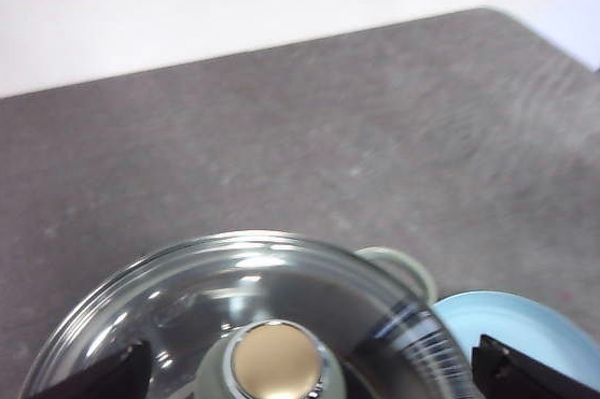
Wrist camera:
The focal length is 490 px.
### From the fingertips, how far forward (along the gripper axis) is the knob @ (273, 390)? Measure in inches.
2.4

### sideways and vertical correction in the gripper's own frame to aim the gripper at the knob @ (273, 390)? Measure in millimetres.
18 to the left / 57 down

